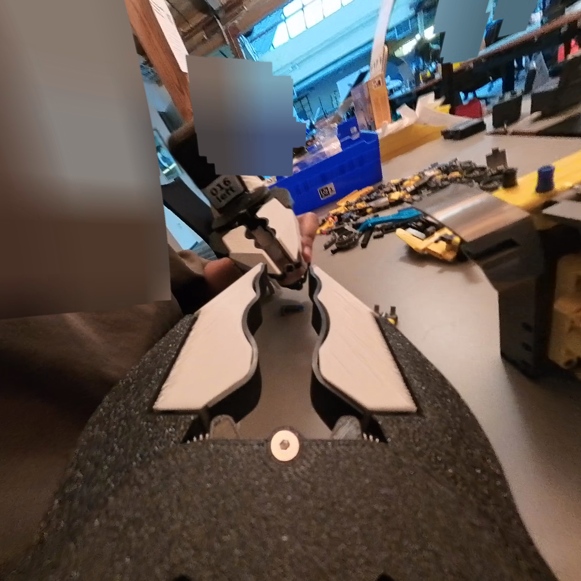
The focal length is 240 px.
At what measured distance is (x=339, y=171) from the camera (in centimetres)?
58.8

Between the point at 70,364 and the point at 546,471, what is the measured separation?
32.6 cm

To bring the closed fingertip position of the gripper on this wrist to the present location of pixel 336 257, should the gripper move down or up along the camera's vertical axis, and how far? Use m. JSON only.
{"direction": "up", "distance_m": 0.038}

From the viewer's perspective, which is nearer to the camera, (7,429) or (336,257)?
(7,429)

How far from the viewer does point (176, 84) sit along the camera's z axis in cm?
154.4

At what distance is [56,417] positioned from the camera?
19.3 centimetres

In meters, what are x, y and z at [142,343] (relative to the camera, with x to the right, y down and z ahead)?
(-0.166, 0.059, 0.274)

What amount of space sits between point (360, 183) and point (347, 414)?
63.5 centimetres

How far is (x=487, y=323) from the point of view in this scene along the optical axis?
0.20 meters

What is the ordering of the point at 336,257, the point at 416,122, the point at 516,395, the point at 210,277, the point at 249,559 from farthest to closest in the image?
the point at 416,122, the point at 210,277, the point at 336,257, the point at 516,395, the point at 249,559

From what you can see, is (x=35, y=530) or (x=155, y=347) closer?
(x=155, y=347)

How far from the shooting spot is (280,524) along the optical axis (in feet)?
0.14

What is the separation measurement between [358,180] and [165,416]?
649 mm

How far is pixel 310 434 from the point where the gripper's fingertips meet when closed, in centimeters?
12.8

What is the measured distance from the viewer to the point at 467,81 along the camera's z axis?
270.1 centimetres

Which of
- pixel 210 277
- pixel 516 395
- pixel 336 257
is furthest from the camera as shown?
pixel 210 277

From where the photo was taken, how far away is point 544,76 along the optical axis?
7.369 ft

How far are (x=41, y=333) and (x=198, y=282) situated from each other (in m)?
0.24

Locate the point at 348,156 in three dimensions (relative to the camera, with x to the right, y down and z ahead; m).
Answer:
(0.135, -0.312, 0.566)

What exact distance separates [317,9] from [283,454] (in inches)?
286.62

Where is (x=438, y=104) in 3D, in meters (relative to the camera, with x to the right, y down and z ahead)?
(0.438, -0.551, 0.724)

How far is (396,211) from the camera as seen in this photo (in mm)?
433

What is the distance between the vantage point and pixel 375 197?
49.3 centimetres

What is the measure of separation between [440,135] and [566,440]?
2.751 ft

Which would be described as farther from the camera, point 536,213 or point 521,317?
point 521,317

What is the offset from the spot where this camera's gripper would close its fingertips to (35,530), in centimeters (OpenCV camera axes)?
(-16.1, 16.6, 0.1)

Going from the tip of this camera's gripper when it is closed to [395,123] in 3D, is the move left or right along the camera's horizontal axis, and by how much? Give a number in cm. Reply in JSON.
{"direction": "right", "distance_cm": 32.0}
